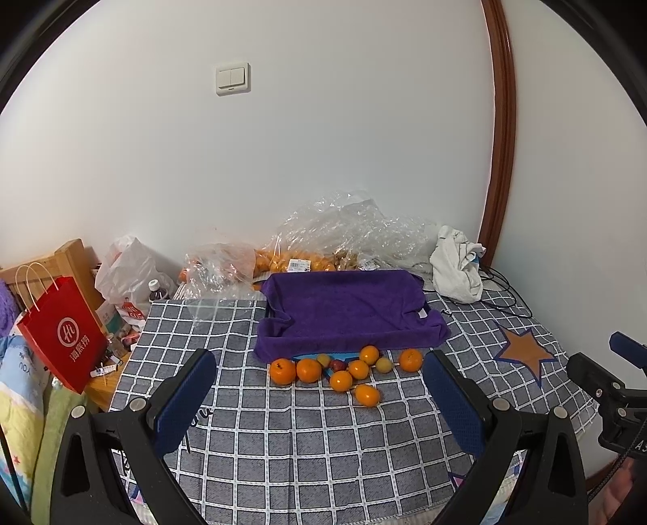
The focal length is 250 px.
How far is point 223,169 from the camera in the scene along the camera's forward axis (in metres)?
0.578

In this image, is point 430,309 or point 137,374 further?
point 430,309

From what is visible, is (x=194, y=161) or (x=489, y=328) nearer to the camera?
(x=489, y=328)

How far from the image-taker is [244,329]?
1.508 ft

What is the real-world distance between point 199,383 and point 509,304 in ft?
2.328

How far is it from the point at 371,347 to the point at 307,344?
10.8 centimetres

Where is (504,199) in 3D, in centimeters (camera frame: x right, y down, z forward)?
(60.3, -26.3, 61.3)

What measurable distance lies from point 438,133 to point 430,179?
143 mm

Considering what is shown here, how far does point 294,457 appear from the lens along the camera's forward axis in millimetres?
262

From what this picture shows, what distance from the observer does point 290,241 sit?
0.648 metres

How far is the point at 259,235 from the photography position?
0.686 meters

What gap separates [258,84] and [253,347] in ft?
2.012

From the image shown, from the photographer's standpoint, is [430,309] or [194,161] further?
[194,161]

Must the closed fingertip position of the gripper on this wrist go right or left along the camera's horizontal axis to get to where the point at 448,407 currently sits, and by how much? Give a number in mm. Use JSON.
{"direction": "right", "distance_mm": 52}

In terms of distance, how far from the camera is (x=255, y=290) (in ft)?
1.864

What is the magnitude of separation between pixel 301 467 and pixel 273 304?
1.042 feet

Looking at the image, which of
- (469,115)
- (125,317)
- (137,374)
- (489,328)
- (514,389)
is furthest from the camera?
(125,317)

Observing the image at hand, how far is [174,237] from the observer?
0.658m

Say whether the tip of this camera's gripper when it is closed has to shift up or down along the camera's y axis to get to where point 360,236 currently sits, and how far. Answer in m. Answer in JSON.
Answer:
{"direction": "up", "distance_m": 0.153}

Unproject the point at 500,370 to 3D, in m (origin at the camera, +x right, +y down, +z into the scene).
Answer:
(0.343, 0.170, 0.354)

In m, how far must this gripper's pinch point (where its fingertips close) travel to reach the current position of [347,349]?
0.303

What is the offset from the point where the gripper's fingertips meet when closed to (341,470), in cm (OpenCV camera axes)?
(2.9, 20.9, 11.7)

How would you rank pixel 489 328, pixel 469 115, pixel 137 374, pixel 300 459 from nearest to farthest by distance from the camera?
1. pixel 300 459
2. pixel 137 374
3. pixel 489 328
4. pixel 469 115

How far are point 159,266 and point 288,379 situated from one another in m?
0.622

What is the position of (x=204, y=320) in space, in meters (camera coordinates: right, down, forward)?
(-0.239, 0.084, 0.475)

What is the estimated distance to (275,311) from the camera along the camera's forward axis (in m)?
0.485

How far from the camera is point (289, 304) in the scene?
0.527 m
